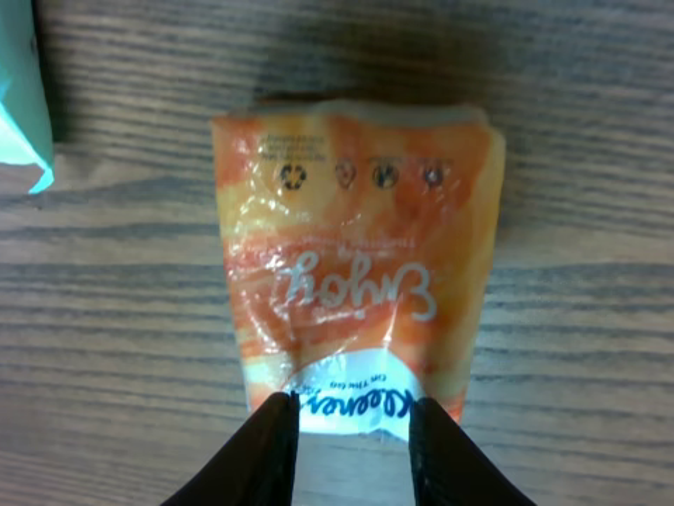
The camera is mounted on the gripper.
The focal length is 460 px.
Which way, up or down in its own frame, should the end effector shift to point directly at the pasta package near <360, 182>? Go up.
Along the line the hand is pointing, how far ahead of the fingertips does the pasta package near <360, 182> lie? About 0.9 cm along the axis.
